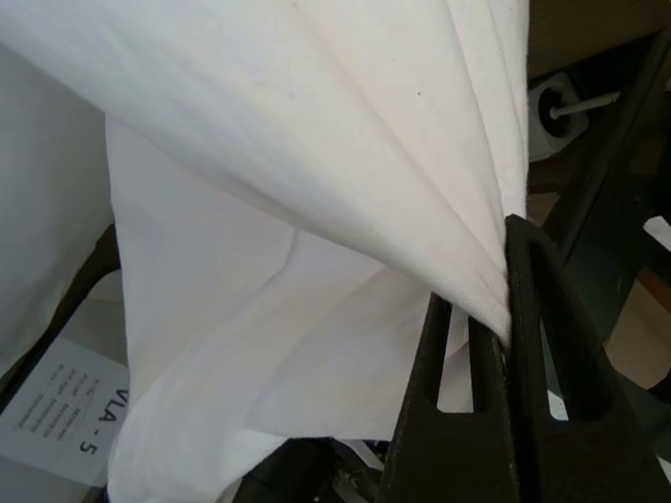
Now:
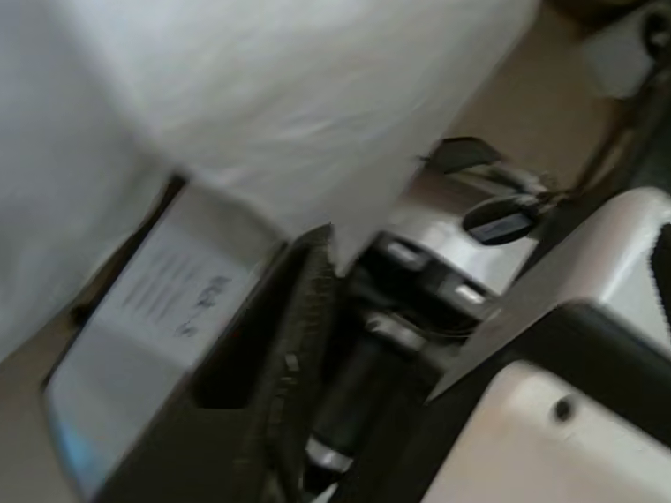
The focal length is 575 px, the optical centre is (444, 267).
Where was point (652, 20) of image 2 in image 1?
[546, 98]
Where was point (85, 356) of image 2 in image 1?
out of view
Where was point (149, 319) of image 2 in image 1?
[47, 439]
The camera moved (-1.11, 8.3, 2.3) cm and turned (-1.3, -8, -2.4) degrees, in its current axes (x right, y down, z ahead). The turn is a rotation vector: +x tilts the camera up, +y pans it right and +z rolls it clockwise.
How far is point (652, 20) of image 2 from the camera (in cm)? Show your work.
In image 1: (546, 98)
Lens distortion: small
With the camera's turn undone = (546, 98) rotated by (1.3, 8, 2.4) degrees = (640, 84)
Disparity in y = 84 - 20 = 64 px
Pixels from centre = 84 - 267 = -183 px
Depth = (focal length × move down - pixels from centre × move ahead) / disparity = (575 × 8.3 - (-183) × 2.3) / 64 = (4772.5 - (-420.9)) / 64 = 5193.4 / 64 = 81.1 cm
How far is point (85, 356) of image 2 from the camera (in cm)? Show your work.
In image 1: out of view, so can't triangulate
Depth by eye ≈ 54.5 cm
